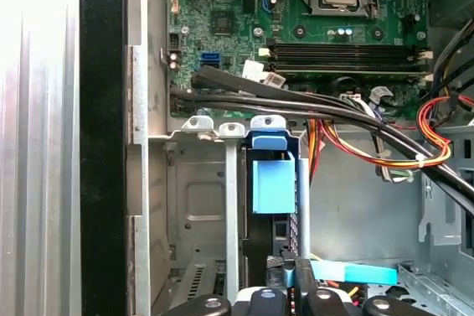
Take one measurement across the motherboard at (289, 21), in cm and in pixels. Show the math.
Physical size ≈ 24.4 cm
Edges: (168, 21), (426, 21)
Size in pixels = 426 - 168 = 258 px
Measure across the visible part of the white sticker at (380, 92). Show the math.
Physical size ≈ 1.8 cm
Edges: (370, 99), (388, 88)
Size in pixels = √((388 - 370)² + (99 - 88)²) = 21 px
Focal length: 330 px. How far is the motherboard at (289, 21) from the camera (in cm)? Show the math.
Depth = focal length · physical size / size in pixels = 330 · 24.4 / 258 = 31.2 cm
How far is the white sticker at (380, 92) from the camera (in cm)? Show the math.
Depth = focal length · physical size / size in pixels = 330 · 1.8 / 21 = 28.3 cm
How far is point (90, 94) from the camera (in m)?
0.139
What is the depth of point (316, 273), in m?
0.156
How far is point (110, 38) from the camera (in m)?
0.139
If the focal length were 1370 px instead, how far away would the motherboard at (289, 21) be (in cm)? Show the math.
Depth = focal length · physical size / size in pixels = 1370 · 24.4 / 258 = 129.6 cm
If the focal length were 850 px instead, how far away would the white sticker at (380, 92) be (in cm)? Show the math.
Depth = focal length · physical size / size in pixels = 850 · 1.8 / 21 = 72.9 cm
